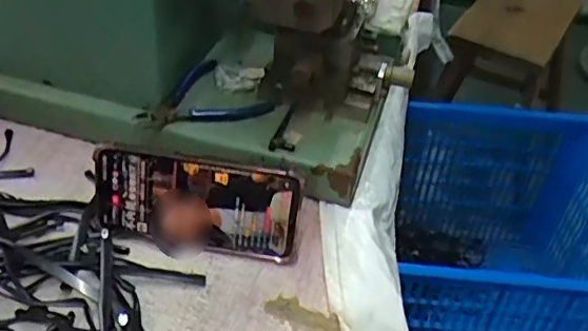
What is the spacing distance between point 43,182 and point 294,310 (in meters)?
0.260

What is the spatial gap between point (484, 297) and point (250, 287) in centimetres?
64.4

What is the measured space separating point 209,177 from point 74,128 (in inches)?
7.85

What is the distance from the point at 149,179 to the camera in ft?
1.561

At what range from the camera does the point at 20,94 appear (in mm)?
585

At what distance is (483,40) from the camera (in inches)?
52.35

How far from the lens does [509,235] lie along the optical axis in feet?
5.197

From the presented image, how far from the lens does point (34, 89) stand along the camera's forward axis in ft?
1.905

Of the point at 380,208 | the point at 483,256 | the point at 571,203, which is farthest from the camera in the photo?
the point at 483,256

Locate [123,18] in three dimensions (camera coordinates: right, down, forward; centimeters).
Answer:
(-14.3, -12.3, 50.5)

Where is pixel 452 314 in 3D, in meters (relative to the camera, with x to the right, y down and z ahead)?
(0.277, 0.260, 1.052)

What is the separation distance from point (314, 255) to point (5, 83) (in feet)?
1.134

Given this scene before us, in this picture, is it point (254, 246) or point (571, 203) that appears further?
point (571, 203)

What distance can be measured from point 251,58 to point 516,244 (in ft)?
3.774

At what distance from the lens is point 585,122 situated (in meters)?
1.272

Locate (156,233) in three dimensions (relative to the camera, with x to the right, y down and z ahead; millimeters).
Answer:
(-112, 56, 492)

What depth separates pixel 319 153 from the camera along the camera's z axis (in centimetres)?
54.0

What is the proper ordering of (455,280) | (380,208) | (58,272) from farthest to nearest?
1. (455,280)
2. (380,208)
3. (58,272)

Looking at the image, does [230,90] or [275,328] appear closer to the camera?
[275,328]

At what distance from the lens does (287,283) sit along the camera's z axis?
1.570ft

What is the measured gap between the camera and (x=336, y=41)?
0.530m

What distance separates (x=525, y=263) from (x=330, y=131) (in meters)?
1.144

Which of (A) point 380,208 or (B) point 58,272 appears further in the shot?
(A) point 380,208
